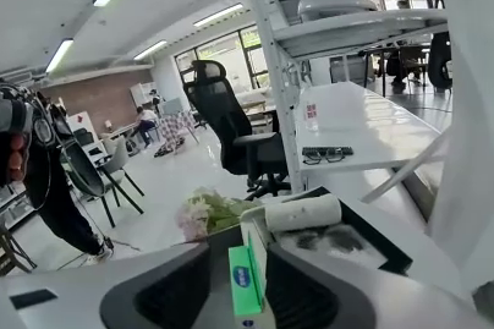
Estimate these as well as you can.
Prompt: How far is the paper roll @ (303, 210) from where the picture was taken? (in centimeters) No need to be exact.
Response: It's about 20 cm away.

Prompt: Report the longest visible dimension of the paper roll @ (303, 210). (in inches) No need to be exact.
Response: It measures roughly 3 in.

